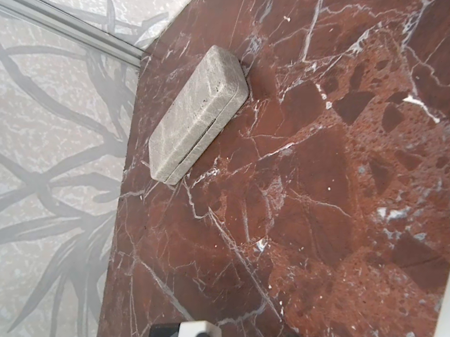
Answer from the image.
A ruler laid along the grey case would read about 16 cm.
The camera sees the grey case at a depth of 33 cm.
